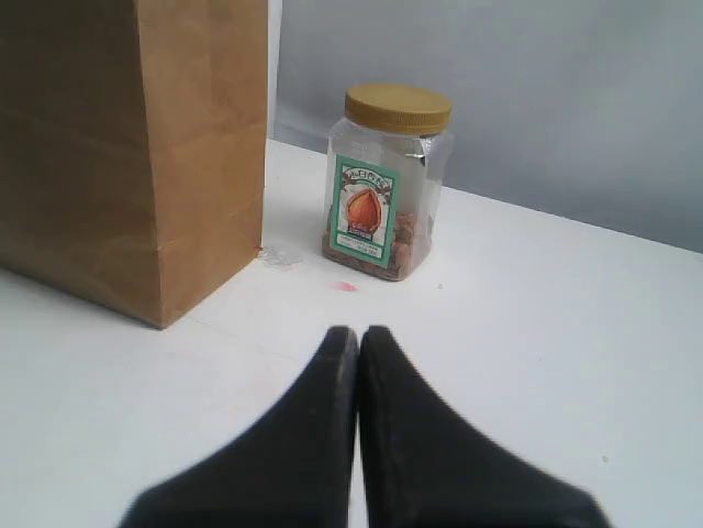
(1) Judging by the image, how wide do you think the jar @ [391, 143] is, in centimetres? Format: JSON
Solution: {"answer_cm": 11.0}
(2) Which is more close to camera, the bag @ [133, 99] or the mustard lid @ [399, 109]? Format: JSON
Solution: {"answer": "bag"}
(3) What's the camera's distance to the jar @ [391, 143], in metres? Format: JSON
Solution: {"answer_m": 0.447}
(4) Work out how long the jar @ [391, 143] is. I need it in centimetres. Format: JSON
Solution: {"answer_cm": 17.5}
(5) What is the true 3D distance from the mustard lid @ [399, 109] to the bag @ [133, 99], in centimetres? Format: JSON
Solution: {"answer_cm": 20.4}
